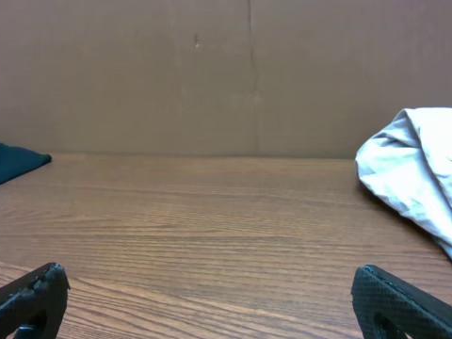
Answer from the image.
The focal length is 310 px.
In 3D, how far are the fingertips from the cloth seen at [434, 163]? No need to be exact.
Around 0.38 meters, I'd say.
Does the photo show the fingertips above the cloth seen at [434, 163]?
No.
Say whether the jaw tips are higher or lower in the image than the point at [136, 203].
In the image, the jaw tips appear lower than the point at [136, 203].
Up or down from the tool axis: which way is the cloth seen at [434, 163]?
You'd move down.
